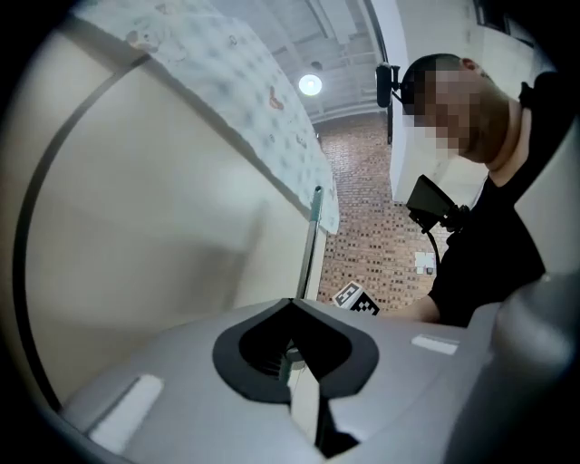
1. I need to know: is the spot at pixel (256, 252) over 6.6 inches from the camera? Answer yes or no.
Yes.
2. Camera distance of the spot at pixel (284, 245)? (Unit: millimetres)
389 millimetres.
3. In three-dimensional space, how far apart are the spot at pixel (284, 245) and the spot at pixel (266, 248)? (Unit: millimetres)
74 millimetres.
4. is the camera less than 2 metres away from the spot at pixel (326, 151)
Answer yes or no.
No.
